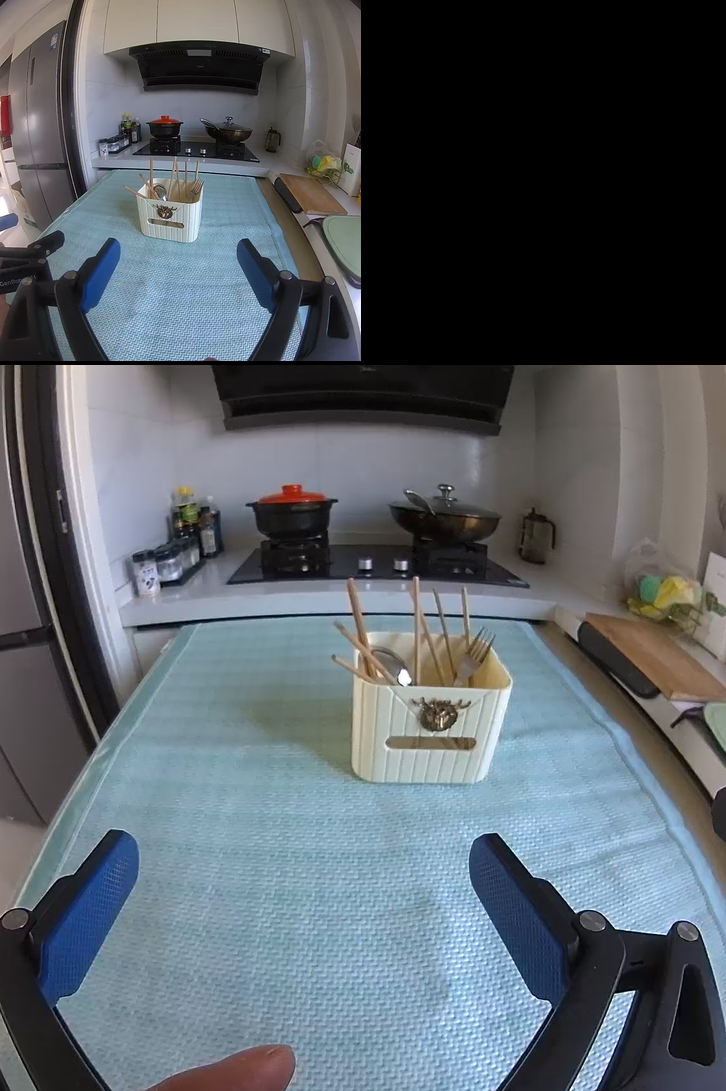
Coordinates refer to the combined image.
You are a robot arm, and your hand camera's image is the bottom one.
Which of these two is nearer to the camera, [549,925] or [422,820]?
[549,925]

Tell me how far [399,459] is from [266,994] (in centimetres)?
137.4

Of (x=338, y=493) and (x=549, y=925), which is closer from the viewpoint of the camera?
(x=549, y=925)

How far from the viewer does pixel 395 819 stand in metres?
0.388

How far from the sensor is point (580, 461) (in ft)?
2.761

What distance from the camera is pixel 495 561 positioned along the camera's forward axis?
1.097 m

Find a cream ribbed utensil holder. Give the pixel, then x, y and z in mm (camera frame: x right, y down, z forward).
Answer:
(430,735), at (67, 7, 388)

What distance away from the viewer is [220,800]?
1.298 feet

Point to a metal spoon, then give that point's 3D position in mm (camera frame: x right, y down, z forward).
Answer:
(395, 670), at (38, -65, 448)

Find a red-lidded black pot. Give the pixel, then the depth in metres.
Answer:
(292, 512), 0.874 metres

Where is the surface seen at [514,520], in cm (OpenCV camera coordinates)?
(57.2, -72.4, 120.7)

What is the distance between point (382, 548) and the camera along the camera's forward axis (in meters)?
1.158

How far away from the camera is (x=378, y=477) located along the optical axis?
111.2 centimetres

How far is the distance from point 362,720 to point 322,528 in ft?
2.547

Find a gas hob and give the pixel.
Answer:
(370,564)

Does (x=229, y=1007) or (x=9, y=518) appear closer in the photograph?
(x=229, y=1007)

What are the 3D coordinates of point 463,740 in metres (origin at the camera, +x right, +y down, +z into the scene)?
(0.103, 0.013, 0.395)

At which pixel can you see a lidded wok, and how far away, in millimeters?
(443, 519), 862 millimeters

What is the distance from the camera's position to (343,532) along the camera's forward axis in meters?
1.220

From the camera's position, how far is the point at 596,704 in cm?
58.0

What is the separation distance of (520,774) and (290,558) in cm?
78.4

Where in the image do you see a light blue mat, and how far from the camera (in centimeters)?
(305,875), 33.2 centimeters

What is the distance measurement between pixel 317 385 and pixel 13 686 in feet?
3.949
